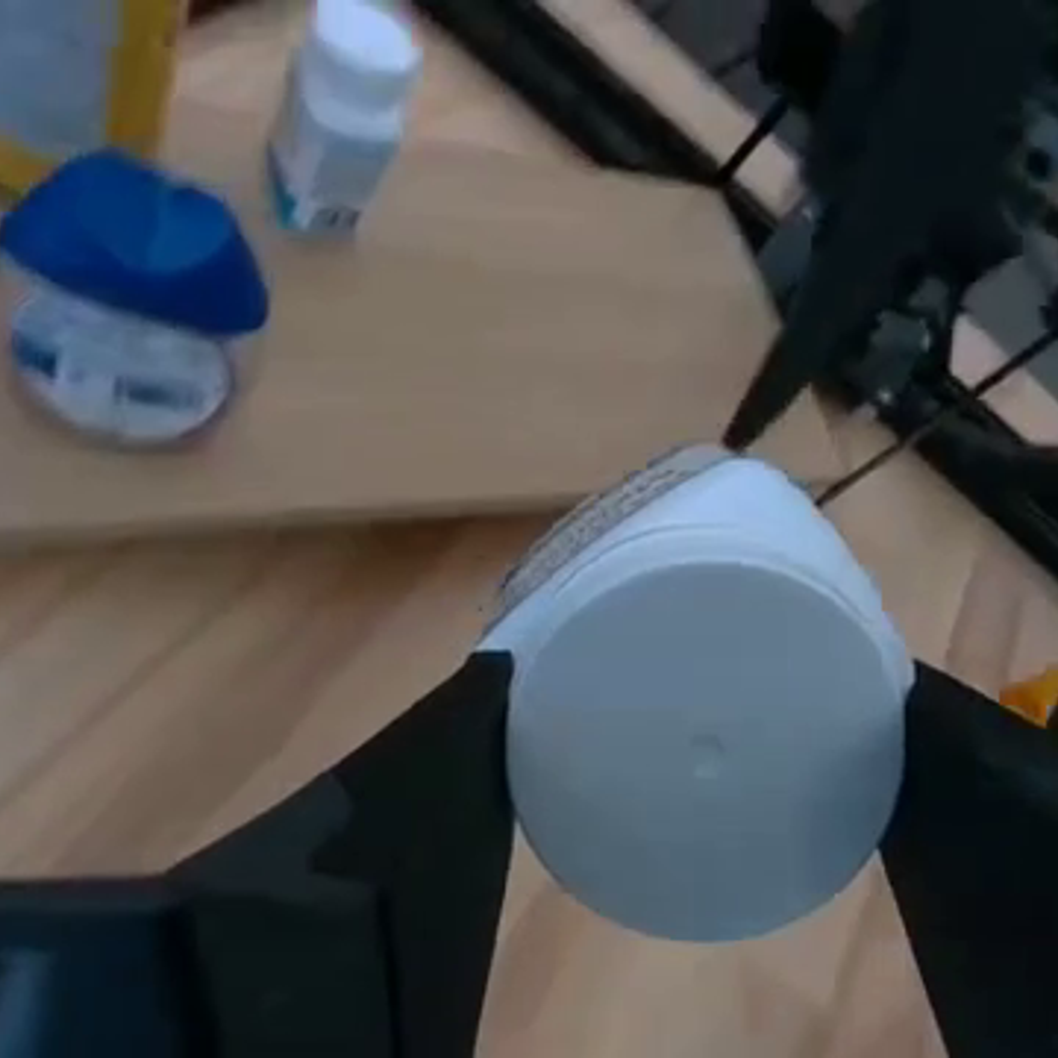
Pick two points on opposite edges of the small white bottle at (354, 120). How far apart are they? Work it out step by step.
True size ≈ 4.6 cm
Opposite edges: (282, 100), (404, 134)
Apparent size = √((404 - 282)² + (134 - 100)²) = 127 px
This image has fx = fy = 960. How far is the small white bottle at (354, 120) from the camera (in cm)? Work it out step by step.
Distance = focal length · true size / apparent size = 960 · 4.6 / 127 = 34.8 cm
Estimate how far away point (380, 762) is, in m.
0.08
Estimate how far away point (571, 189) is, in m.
0.49
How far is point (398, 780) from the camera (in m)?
0.07
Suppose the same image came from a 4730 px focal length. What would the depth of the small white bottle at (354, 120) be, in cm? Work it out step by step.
Distance = focal length · true size / apparent size = 4730 · 4.6 / 127 = 171.3 cm
